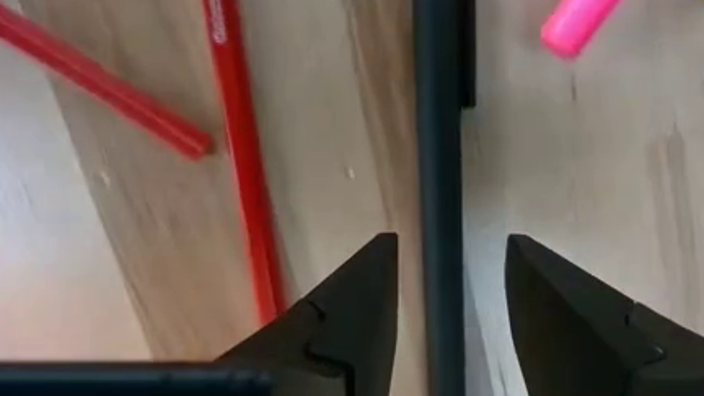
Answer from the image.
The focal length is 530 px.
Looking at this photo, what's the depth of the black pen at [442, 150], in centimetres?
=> 12.0 cm
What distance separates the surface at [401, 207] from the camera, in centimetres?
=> 13.1 cm
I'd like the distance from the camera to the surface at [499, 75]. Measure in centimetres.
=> 11.8 cm
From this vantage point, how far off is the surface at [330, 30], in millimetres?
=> 120 mm
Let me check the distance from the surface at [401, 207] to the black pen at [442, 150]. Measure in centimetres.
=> 1.9 cm
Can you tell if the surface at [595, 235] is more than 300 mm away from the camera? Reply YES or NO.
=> NO
